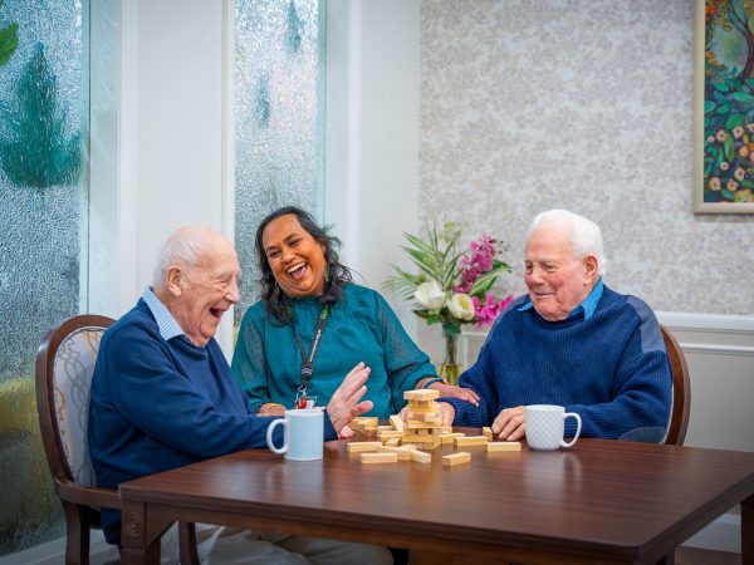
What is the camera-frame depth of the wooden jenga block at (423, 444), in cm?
206.2
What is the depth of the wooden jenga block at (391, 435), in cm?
213.9
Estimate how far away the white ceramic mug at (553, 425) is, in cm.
205.1
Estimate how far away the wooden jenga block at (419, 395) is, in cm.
204.5
